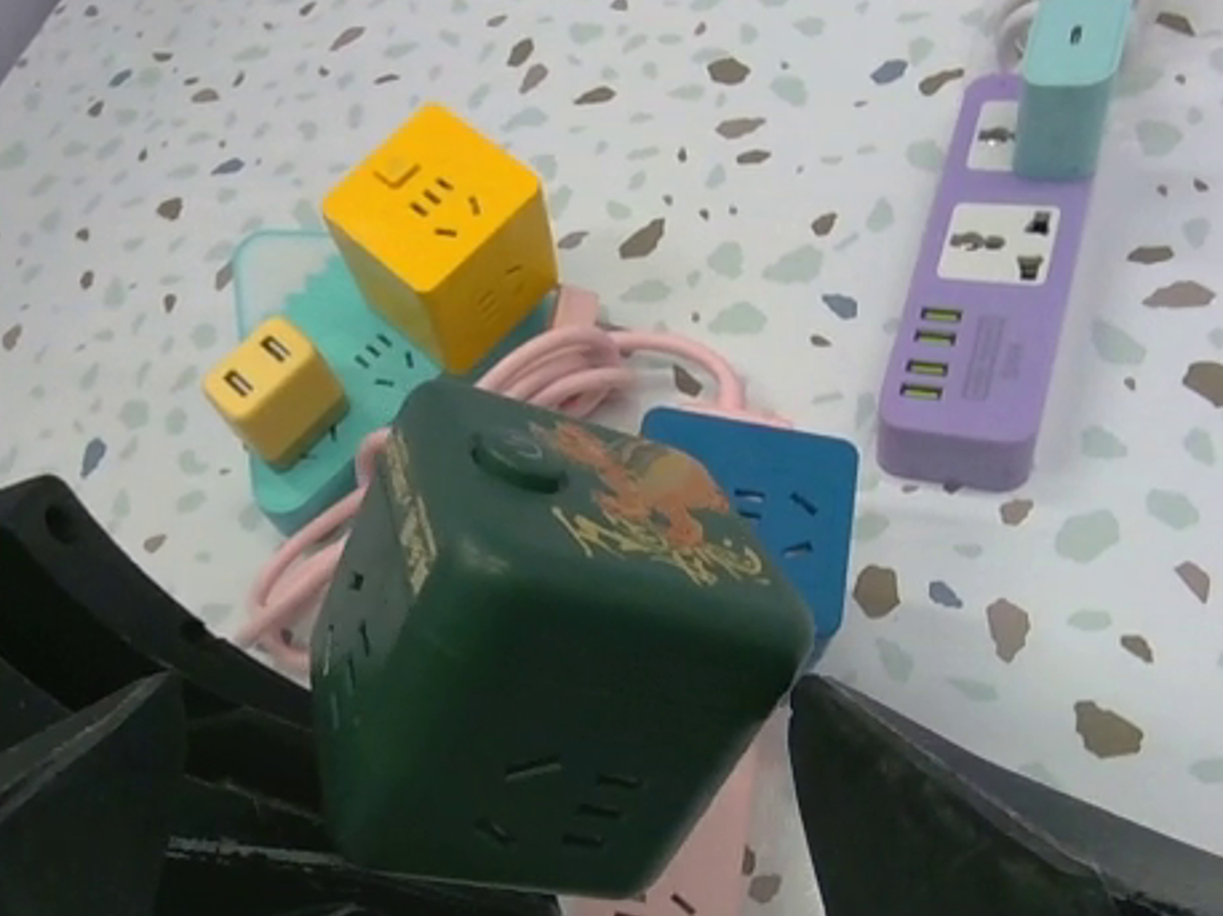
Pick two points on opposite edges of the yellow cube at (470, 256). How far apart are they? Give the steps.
Actual size ≈ 7.9 cm
Edges: (372, 158), (527, 313)
Apparent size = √((527 − 372)² + (313 − 158)²) = 219 px
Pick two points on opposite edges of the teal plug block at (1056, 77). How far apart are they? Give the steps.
Actual size ≈ 2.7 cm
Edges: (1022, 69), (1111, 90)
Apparent size = √((1111 − 1022)² + (90 − 69)²) = 91 px
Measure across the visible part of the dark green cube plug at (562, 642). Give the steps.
Actual size ≈ 6.7 cm
Edges: (482, 882), (631, 436)
Apparent size = √((631 − 482)² + (882 − 436)²) = 470 px
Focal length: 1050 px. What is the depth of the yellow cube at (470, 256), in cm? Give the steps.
Distance from the camera = focal length × actual size / apparent size = 1050 × 7.9 / 219 = 37.9 cm
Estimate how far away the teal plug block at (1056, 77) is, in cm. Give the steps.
Distance from the camera = focal length × actual size / apparent size = 1050 × 2.7 / 91 = 31.2 cm
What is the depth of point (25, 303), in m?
0.566
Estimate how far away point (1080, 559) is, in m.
0.328
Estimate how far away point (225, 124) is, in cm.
58.3
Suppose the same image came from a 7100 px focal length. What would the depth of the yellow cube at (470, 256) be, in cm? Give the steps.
Distance from the camera = focal length × actual size / apparent size = 7100 × 7.9 / 219 = 256.1 cm
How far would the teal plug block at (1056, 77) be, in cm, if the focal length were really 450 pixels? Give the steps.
Distance from the camera = focal length × actual size / apparent size = 450 × 2.7 / 91 = 13.4 cm
